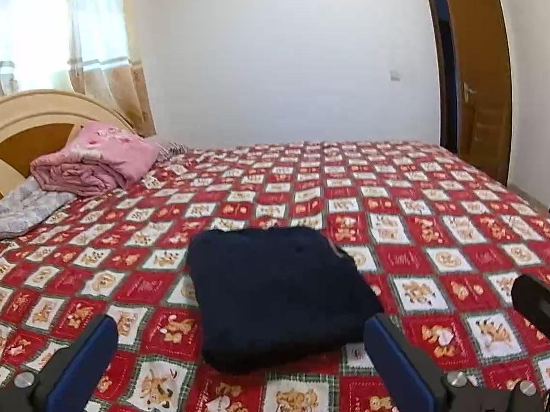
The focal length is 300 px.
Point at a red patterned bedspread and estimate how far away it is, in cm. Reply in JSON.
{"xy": [417, 211], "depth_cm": 64.4}
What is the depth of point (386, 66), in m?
1.980
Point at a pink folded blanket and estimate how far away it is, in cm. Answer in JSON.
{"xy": [97, 165], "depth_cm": 111.5}
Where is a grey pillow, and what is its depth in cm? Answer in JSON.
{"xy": [14, 211], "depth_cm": 92.7}
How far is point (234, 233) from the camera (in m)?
0.518
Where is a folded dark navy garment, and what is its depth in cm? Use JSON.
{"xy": [276, 295], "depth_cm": 36.6}
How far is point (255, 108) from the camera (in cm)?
225.8
